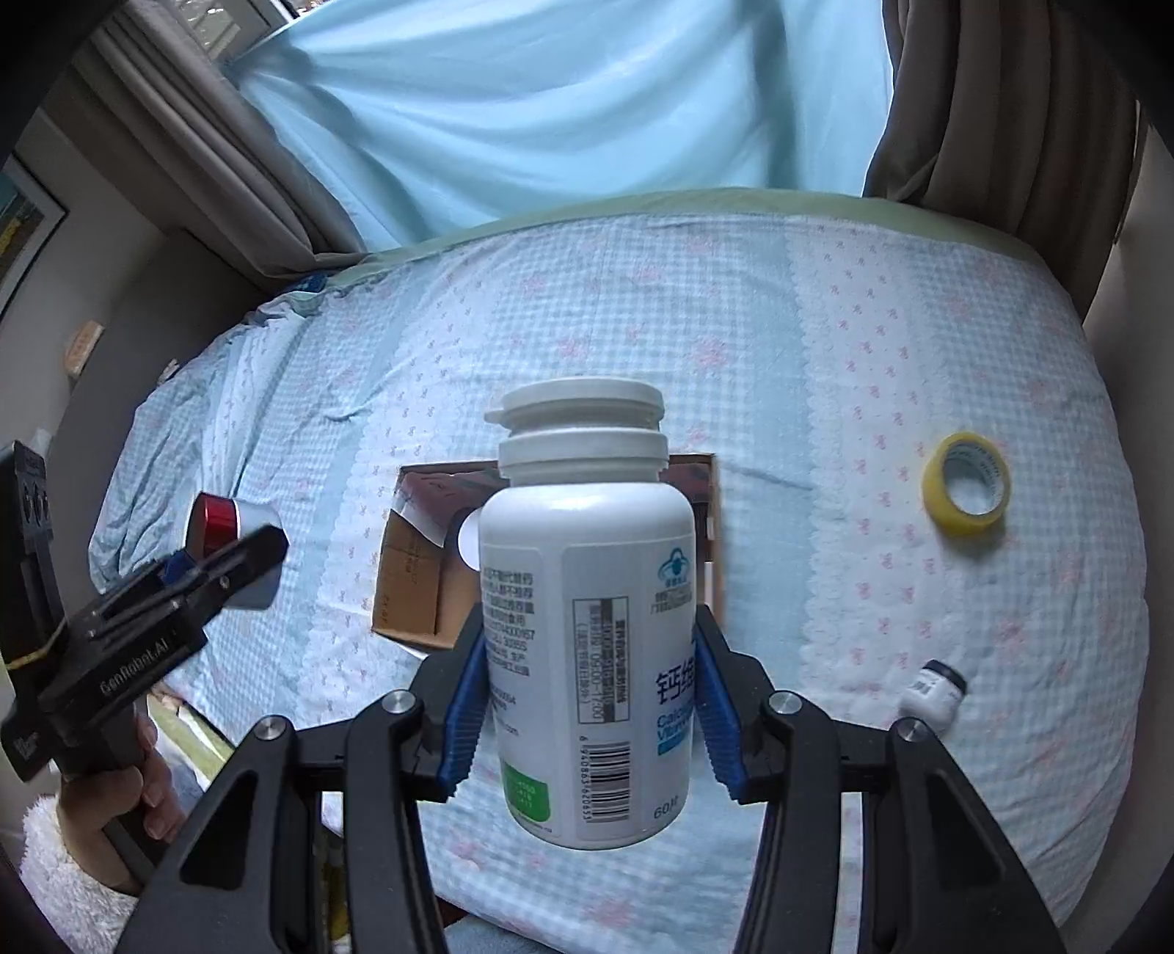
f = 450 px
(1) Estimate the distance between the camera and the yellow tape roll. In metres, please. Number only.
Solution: 0.332
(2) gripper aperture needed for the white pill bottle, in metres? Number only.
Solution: 0.042
